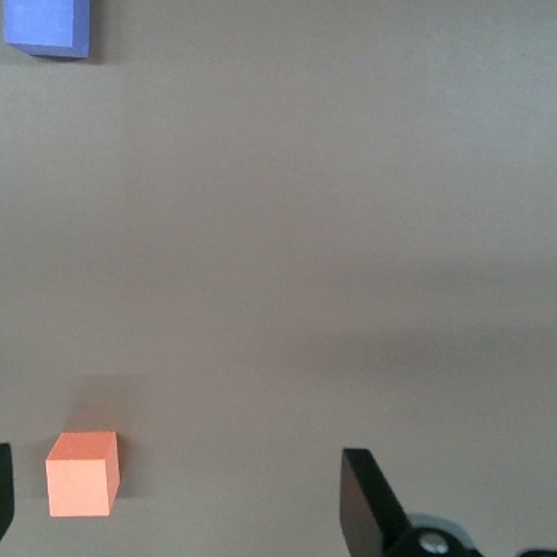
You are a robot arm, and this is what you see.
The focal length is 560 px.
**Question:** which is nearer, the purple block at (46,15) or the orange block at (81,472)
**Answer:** purple block

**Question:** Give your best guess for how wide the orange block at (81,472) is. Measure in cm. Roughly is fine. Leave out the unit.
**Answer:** 8

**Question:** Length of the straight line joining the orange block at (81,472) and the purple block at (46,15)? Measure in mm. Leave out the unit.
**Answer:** 428

